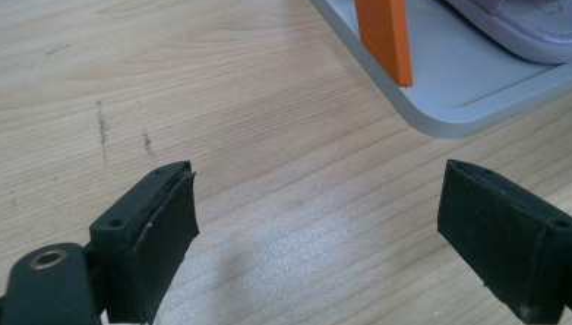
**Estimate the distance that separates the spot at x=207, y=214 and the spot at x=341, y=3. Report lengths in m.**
Approximately 0.145 m.

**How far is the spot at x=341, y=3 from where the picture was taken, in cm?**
Approximately 18.9 cm.

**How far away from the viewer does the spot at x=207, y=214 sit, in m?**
Approximately 0.139 m.

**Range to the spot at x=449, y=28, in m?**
Approximately 0.180 m.

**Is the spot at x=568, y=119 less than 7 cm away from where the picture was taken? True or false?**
False.

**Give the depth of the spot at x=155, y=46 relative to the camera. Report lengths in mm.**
Approximately 190 mm.

